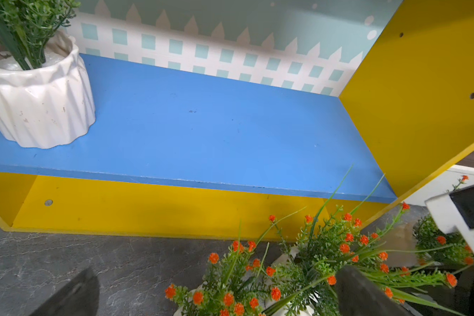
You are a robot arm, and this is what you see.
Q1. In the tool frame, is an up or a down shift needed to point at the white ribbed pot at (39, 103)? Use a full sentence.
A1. To aim directly at the white ribbed pot at (39, 103), the end effector must shift, in its own frame, up.

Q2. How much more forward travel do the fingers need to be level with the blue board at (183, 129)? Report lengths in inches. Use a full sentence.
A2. The along-axis distance from the fingertips to the blue board at (183, 129) works out to 8.5 in.

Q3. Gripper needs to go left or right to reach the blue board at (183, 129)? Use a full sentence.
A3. To reach the blue board at (183, 129), the hand has to go left.

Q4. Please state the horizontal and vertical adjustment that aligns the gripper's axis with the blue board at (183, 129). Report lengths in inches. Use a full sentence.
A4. To center the blue board at (183, 129) on the tool axis, the gripper moves 1.6 in left and 1.1 in down.

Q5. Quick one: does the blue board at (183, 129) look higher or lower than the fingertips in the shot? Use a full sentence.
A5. The blue board at (183, 129) is higher in the shot.

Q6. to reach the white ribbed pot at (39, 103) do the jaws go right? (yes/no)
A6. No.

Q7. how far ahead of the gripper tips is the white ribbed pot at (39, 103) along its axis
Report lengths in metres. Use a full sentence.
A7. Only counting the approach direction, the white ribbed pot at (39, 103) is forward of the fingertip plane by 0.138 m.

